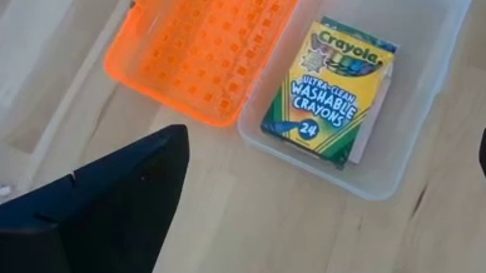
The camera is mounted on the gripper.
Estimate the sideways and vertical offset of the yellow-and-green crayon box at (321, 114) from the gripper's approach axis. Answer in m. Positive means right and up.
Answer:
[0.009, -0.075]
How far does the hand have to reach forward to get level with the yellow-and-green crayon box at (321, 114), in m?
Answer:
0.187
